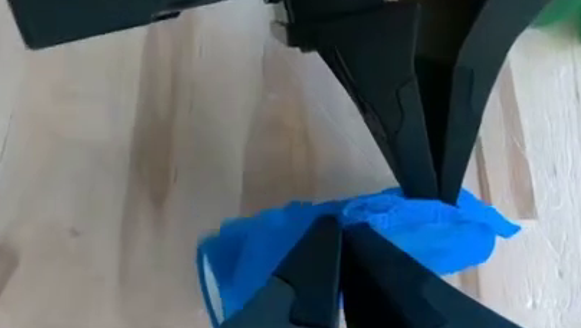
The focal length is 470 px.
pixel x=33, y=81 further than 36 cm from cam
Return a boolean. False
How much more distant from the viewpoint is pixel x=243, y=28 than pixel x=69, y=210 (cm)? Approx. 3.9 cm.
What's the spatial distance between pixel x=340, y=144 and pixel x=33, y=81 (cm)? Approx. 12.4 cm.
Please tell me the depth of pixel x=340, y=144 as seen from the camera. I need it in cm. Approx. 19.7 cm.
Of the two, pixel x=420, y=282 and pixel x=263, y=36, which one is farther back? Pixel x=263, y=36.
